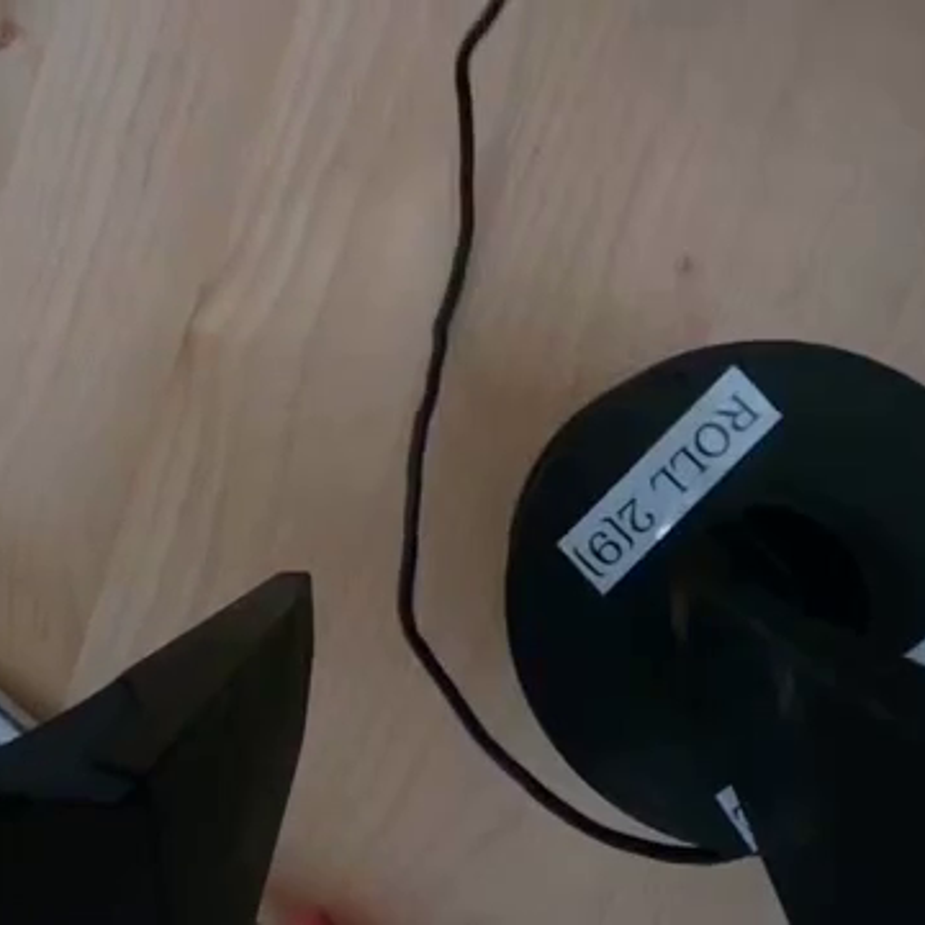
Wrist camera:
How much higher or lower than the tool line is the small round black spool at pixel column 772, row 556, as seen by the wrist camera?
Answer: Up 0.8 cm.
How far do I shift left or right to line up with the small round black spool at pixel column 772, row 556?
Answer: Right 3.4 cm.
